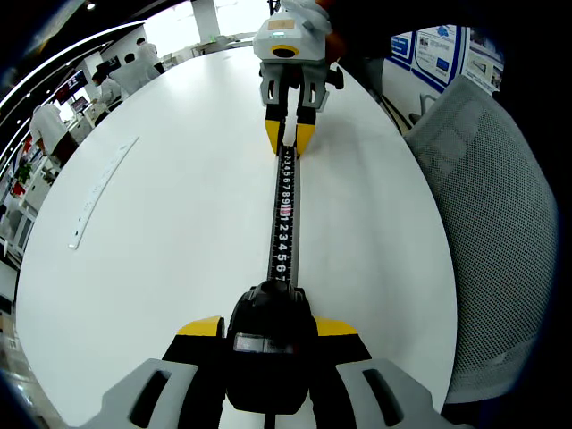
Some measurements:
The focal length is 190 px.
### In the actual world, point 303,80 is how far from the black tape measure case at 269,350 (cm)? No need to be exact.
About 26 centimeters.

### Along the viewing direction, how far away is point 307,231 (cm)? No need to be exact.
About 19 centimeters.

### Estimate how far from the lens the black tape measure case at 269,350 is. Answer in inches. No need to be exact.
About 3 inches.

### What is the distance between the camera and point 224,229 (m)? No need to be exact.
About 0.20 meters.

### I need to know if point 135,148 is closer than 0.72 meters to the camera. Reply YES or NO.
YES.

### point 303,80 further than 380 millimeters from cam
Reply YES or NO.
NO.

